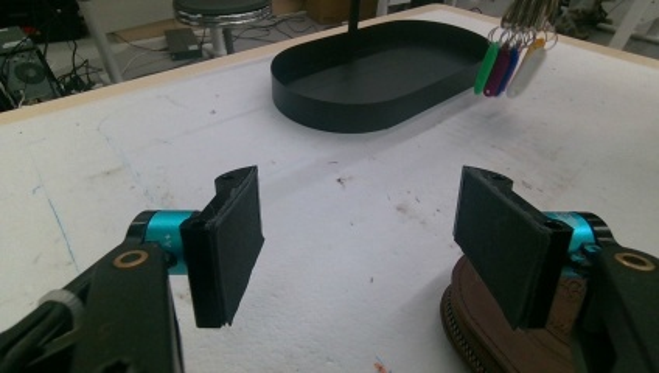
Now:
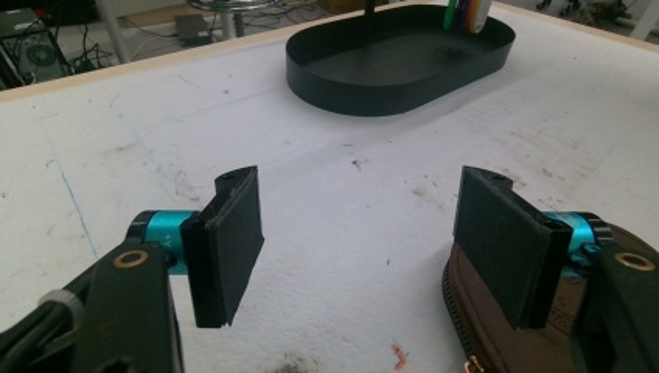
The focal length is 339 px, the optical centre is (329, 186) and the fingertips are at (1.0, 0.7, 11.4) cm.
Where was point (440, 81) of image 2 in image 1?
[424, 96]
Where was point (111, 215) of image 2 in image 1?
[98, 240]
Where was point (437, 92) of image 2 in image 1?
[420, 107]
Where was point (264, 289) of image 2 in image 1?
[250, 311]
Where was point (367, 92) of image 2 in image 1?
[351, 110]
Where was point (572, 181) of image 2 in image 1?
[550, 192]
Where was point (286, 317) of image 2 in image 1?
[272, 339]
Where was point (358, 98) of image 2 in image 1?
[342, 116]
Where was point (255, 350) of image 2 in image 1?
out of view
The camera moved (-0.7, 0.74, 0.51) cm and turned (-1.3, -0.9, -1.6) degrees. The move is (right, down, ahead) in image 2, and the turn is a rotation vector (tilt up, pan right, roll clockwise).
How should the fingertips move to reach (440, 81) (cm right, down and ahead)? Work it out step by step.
In image 1: (424, 96)
Lens distortion: small
Corrected for the turn = (424, 96) rotated by (1.3, 0.9, 1.6) degrees = (433, 90)
Parallax in y = 90 - 81 = 9 px, too small to triangulate
Depth ≈ 31.5 cm
Right of the camera = (x - centre x) * depth / focal length = (440 - 329) * 31.5 / 339 = 10.3 cm
Down from the camera = (y - centre y) * depth / focal length = (81 - 186) * 31.5 / 339 = -9.8 cm
From the fingertips = (right, down, depth) - fingertips = (10.3, -9.8, 31.5) - (1.0, 0.7, 11.4) = (9.3, -10.5, 20.1) cm
Would the fingertips close on that exact spot? no
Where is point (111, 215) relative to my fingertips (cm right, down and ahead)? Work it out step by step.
In image 1: (98, 240)
Lens distortion: small, but the parallax is too slight for a reliable depth
Depth ≈ 20.8 cm
Right of the camera ≈ -13.6 cm
Down from the camera ≈ 1.8 cm
From the fingertips = (right, down, depth) - fingertips = (-13.6, 1.8, 20.8) - (1.0, 0.7, 11.4) = (-14.6, 1.1, 9.4) cm
Would the fingertips close on that exact spot? no
